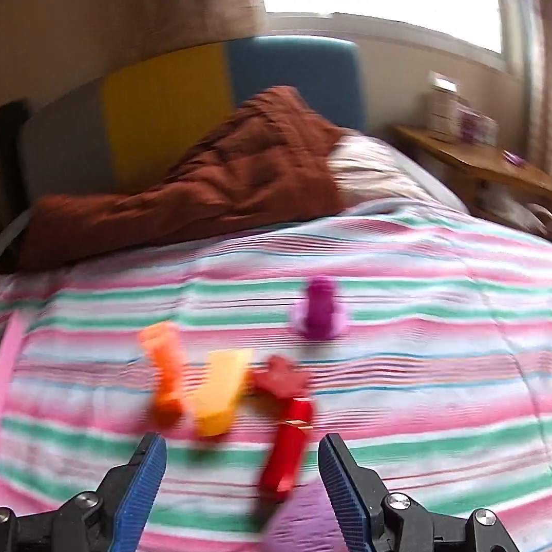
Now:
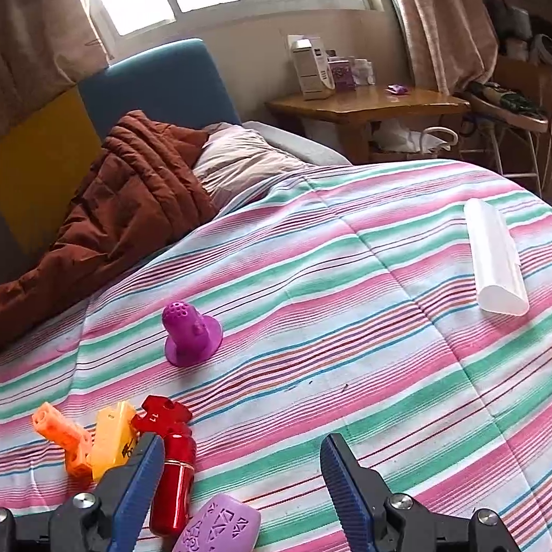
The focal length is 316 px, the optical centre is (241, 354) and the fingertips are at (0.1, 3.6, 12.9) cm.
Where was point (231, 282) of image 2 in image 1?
[363, 279]
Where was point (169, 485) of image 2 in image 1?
[286, 446]
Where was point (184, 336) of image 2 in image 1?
[321, 310]
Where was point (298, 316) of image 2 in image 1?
[420, 331]
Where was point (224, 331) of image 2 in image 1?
[351, 320]
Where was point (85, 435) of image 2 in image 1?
[183, 372]
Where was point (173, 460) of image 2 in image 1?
[295, 421]
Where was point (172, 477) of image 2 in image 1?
[291, 439]
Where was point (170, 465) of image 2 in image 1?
[290, 427]
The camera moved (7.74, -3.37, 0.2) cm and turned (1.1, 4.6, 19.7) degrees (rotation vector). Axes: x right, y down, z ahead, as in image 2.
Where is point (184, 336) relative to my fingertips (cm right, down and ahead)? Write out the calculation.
In image 1: (321, 310)
Lens distortion: small
Corrected for the turn = (321, 310) rotated by (-1.1, -4.6, -19.7) degrees = (277, 297)
Disparity in x = 277 - 184 = 93 px
Pixels from centre = 277 - 241 = 36 px
Depth = (focal length * move right - pixels from centre * move ahead) / disparity = (316 * 7.74 - 36 * 0.2) / 93 = (2445.84 - 7.2) / 93 = 2438.64 / 93 = 26.2 cm
Right of the camera = (x - centre x) * depth / focal length = (184 - 241) * 26.2 / 316 = -4.7 cm
Down from the camera = (y - centre y) * depth / focal length = (336 - 354) * 26.2 / 316 = -1.5 cm
From the fingertips = (right, down, depth) - fingertips = (-4.7, -1.5, 26.2) - (0.1, 3.6, 12.9) = (-4.8, -5.1, 13.3) cm
Is that point where the fingertips would close? no
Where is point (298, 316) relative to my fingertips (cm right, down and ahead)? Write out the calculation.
In image 1: (420, 331)
Lens distortion: too large to triangulate
Depth ≈ 25.7 cm
Right of the camera = (x - centre x) * depth / focal length = (298 - 241) * 25.7 / 316 = 4.6 cm
Down from the camera = (y - centre y) * depth / focal length = (316 - 354) * 25.7 / 316 = -3.1 cm
From the fingertips = (right, down, depth) - fingertips = (4.6, -3.1, 25.7) - (0.1, 3.6, 12.9) = (4.5, -6.7, 12.8) cm
Is that point where the fingertips would close? no
